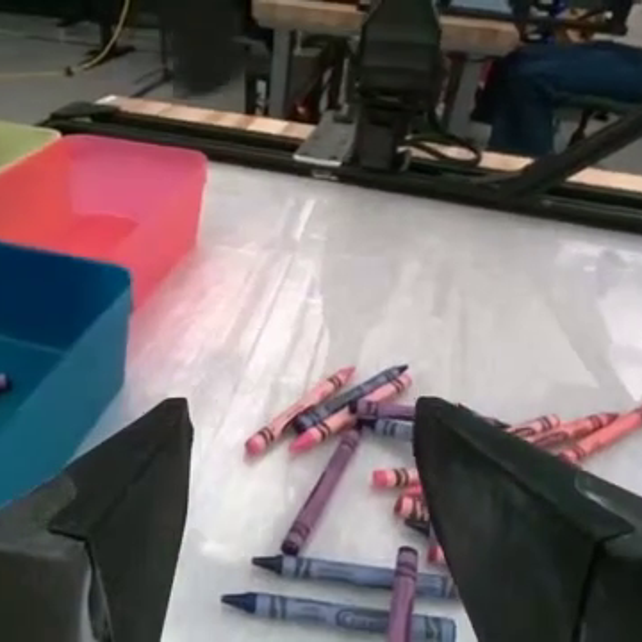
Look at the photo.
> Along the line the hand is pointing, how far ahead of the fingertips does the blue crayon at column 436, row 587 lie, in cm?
10.1 centimeters
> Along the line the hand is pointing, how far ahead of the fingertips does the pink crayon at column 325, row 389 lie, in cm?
21.7 centimeters
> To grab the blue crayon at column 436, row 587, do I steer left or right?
right
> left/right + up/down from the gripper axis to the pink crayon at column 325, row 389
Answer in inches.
1.4 inches right / 3.8 inches down
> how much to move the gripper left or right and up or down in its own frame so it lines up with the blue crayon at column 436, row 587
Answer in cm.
7.1 centimeters right / 13.6 centimeters down
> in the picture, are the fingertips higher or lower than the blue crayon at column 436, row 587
higher
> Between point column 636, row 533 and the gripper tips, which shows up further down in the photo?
point column 636, row 533
